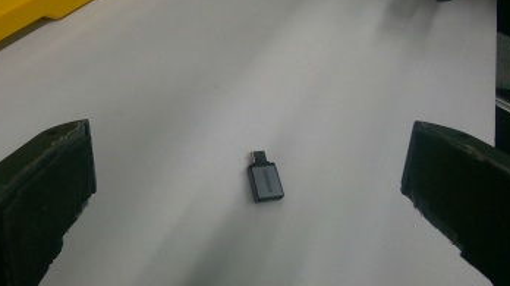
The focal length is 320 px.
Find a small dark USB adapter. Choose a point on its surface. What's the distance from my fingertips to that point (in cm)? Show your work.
Where the fingertips would meet: pixel (247, 131), depth ~ 11.4 cm
Small dark USB adapter: pixel (265, 185), depth ~ 16.0 cm
Forward = object depth - fingertip depth = 16.0 - 11.4 = 4.6 cm
Right of the fingertips ~ 1.4 cm
Down from the fingertips ~ 3.0 cm
Total distance = sqrt(forward**2 + right**2 + down**2) = sqrt(4.6**2 + 1.4**2 + 3.0**2) = 5.7 cm
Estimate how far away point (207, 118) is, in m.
0.187
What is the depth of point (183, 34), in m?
0.226
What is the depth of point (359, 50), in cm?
24.8
